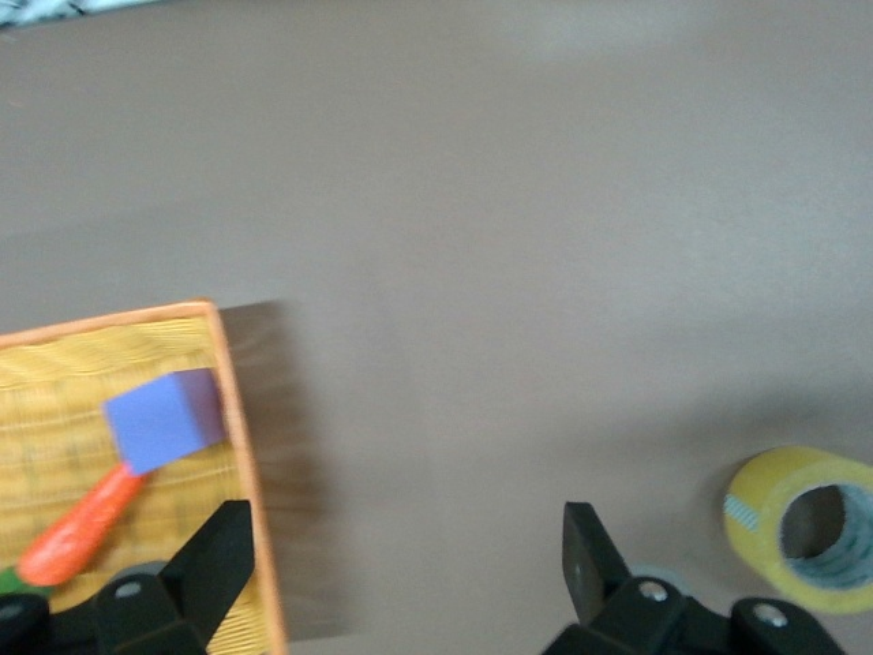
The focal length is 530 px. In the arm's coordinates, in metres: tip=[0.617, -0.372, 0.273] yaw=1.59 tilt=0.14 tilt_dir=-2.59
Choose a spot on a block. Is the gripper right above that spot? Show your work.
Block: pixel (160, 416)
Going straight down, the gripper lands at: (452, 419)
Offset right in the image ≈ -0.210 m
Offset up in the image ≈ 0.011 m
Image right, in the arm's axes = (cos(yaw), sin(yaw)) = (cos(1.59), sin(1.59)) = (-0.019, 1.000)
Image up, in the arm's axes = (-sin(yaw), cos(yaw)) = (-1.000, -0.019)
Move = offset right * image right + offset up * image up = -0.210 * (-0.019, 1.000) + 0.011 * (-1.000, -0.019) = (-0.007, -0.210) m
New position = tip + move = (0.617, -0.372) + (-0.007, -0.210) = (0.610, -0.582) m
Length of the move = sqrt((-0.007)^2 + (-0.210)^2) = 0.210 m
Lined up (within 0.02 m)? 0.210 >= 0.02, so no
